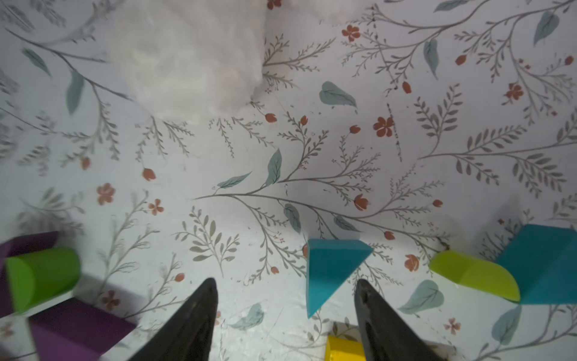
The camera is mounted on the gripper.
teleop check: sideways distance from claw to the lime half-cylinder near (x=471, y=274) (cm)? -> Approximately 11.3 cm right.
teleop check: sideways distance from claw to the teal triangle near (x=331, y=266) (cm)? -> Approximately 2.8 cm right.
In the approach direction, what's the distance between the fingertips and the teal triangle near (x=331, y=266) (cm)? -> Approximately 2.9 cm.
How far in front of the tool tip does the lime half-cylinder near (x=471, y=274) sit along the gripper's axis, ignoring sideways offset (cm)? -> Roughly 2.4 cm.
